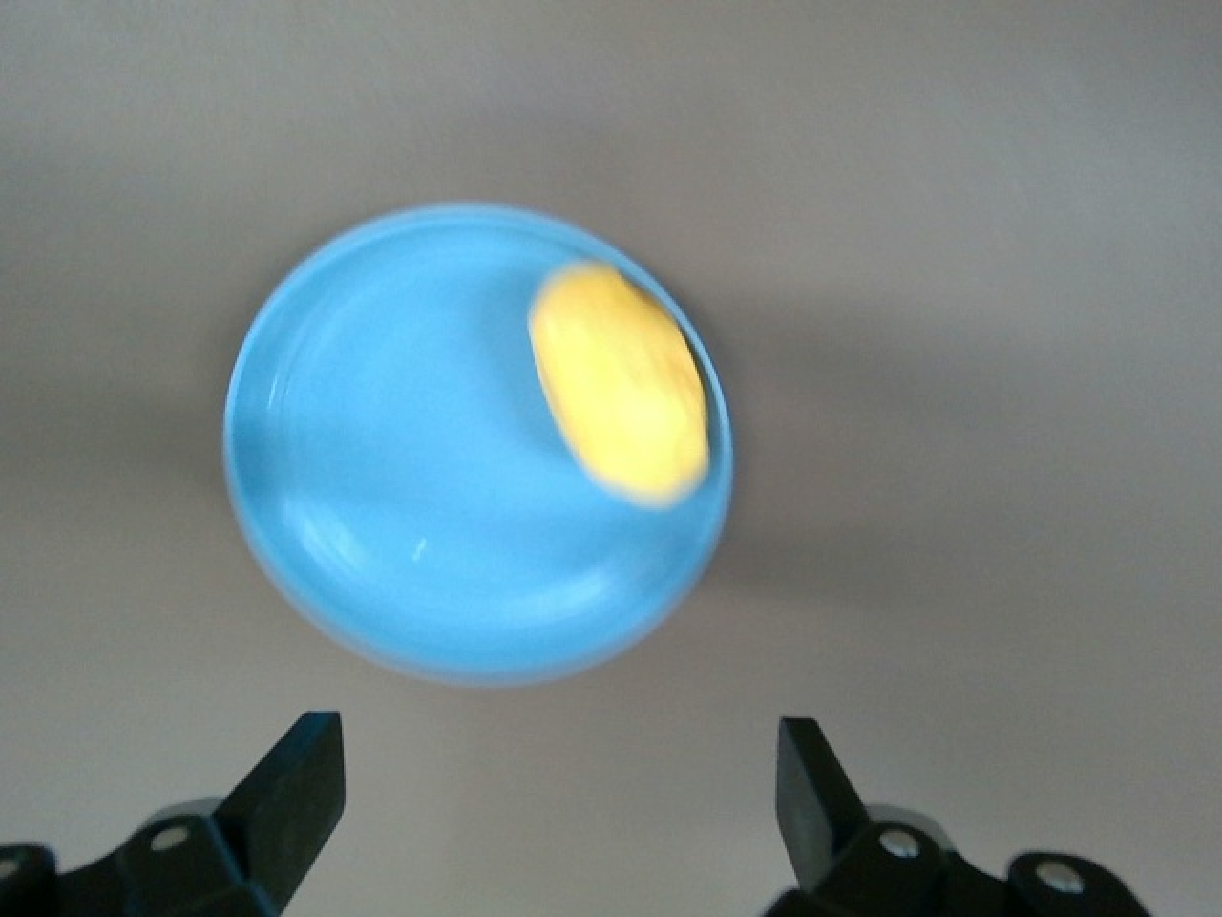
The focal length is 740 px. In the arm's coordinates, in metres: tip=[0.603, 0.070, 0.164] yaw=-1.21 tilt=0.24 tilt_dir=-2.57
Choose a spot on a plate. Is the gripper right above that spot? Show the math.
Plate: at (413, 497)
Going straight down, the gripper lands at: (566, 477)
Error right in the image: about -0.064 m
Error up in the image: about -0.008 m
Image right, in the arm's axes = (cos(yaw), sin(yaw)) = (cos(-1.21), sin(-1.21)) = (0.353, -0.936)
Image up, in the arm's axes = (-sin(yaw), cos(yaw)) = (0.936, 0.353)
Move = error right * image right + error up * image up = -0.064 * (0.353, -0.936) + (-0.008) * (0.936, 0.353) = (-0.030, 0.057) m
Target = tip + move = (0.603, 0.070) + (-0.030, 0.057) = (0.573, 0.127) m
Length of the move = sqrt((-0.030)^2 + 0.057^2) = 0.064 m
Lined up (within 0.02 m)? 0.064 >= 0.02, so no
